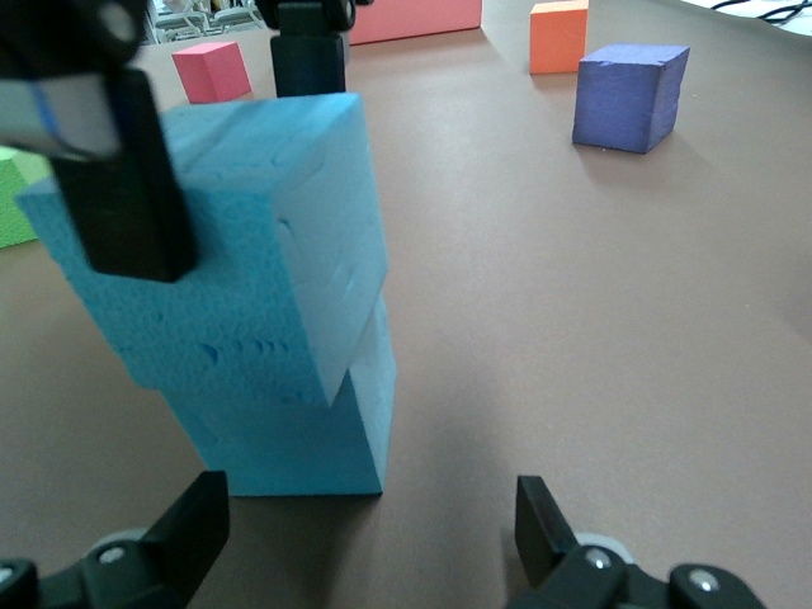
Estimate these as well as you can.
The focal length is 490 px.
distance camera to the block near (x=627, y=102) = 14 inches.
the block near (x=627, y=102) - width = 3 inches.
